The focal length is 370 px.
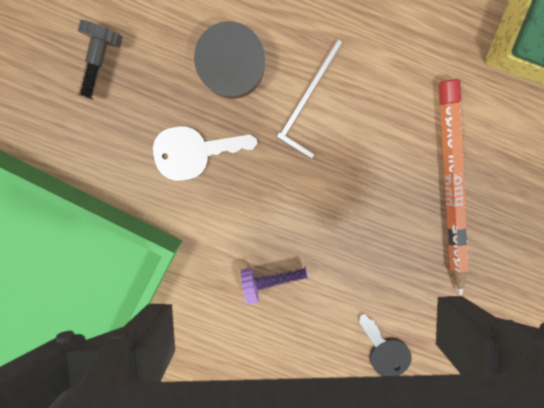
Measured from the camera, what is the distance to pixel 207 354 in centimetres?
22.0

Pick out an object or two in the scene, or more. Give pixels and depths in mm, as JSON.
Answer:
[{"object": "hex key", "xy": [304, 100], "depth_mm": 191}, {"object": "cap", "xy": [229, 59], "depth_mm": 175}, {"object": "bolt", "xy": [266, 282], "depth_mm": 200}, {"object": "pencil", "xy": [454, 178], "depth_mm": 195}]

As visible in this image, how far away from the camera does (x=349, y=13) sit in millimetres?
188

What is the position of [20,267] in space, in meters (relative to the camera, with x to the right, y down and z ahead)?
(-0.139, 0.035, 0.203)

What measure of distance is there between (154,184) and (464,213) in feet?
0.556

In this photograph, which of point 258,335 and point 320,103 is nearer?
point 320,103

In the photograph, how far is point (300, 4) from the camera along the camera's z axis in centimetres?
18.6

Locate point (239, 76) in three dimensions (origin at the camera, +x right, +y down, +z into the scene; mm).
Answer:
(-16, -61, 177)

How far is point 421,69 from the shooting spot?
0.635 ft

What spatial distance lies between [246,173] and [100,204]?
79mm

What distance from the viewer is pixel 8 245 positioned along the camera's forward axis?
201 mm

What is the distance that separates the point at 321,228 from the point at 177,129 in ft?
0.313

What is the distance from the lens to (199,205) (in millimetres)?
203

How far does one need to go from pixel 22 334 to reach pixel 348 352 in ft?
0.625

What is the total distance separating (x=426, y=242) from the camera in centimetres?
21.1

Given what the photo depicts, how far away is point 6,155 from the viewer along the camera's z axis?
192 mm
